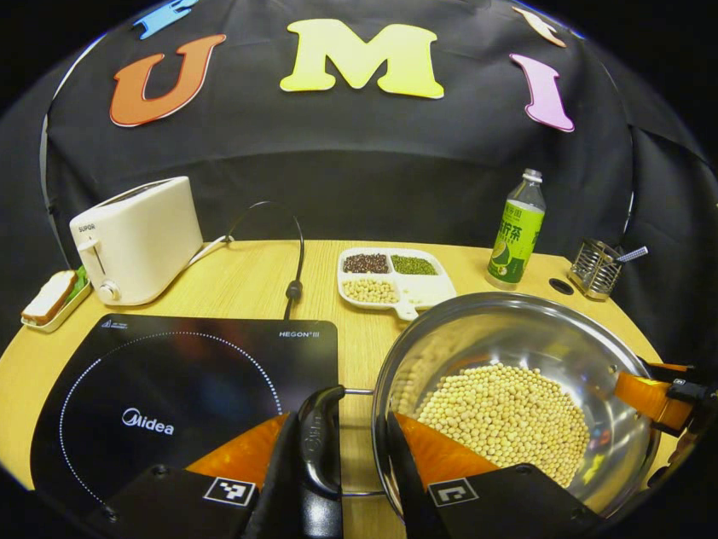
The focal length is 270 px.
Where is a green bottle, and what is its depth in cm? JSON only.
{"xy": [524, 206], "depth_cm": 27.9}
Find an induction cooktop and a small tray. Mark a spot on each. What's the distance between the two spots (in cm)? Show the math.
Induction cooktop: pixel (171, 381), depth ≈ 16.8 cm
Small tray: pixel (422, 290), depth ≈ 33.0 cm
Offset across the image ≈ 24.3 cm
Depth offset = 33.0 - 16.8 = 16.2 cm
Straight-line distance = √(offset across the image² + depth offset²) = √(24.3² + 16.2²) = 29.2 cm
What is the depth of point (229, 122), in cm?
40.9
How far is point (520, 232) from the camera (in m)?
0.30
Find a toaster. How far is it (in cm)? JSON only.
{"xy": [137, 232], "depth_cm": 25.9}
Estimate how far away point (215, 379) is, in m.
0.18
